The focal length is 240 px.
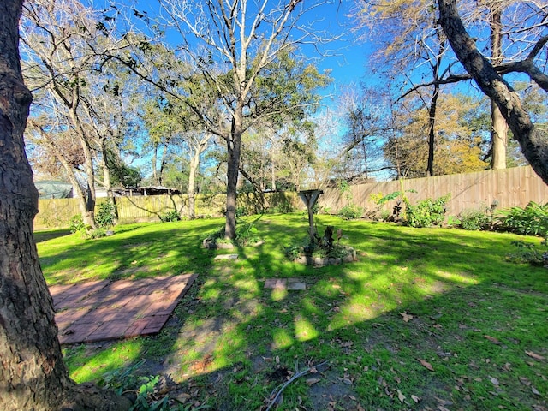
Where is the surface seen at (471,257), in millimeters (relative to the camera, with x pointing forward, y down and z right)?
(4316, 916, 3491)

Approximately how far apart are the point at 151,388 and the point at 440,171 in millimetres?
20764

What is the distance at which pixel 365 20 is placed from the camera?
18.3ft

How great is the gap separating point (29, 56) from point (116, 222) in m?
7.59

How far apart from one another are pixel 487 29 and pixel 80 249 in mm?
10965

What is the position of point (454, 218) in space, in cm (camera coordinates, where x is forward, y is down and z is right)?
(749, 41, 553)

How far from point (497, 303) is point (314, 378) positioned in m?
2.38

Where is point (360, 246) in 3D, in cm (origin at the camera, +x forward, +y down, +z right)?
(559, 93, 199)

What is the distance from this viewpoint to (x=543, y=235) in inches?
207

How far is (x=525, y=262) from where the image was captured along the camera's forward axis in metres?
3.87

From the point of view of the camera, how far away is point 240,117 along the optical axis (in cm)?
623

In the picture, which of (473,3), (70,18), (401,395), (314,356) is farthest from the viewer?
(70,18)

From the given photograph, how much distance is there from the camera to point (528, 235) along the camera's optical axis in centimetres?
575

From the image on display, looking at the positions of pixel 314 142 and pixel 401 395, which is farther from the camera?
pixel 314 142

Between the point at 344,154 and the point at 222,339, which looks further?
the point at 344,154

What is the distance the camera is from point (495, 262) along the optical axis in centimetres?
399

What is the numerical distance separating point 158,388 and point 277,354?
0.92 metres

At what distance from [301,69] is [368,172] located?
10.7 metres

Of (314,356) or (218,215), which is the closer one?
(314,356)

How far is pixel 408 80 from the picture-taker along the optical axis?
604 cm

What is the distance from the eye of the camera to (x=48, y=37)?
710cm

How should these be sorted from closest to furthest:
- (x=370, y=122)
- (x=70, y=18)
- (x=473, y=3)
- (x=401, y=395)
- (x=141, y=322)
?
(x=401, y=395) < (x=141, y=322) < (x=473, y=3) < (x=70, y=18) < (x=370, y=122)

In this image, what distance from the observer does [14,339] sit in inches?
38.4
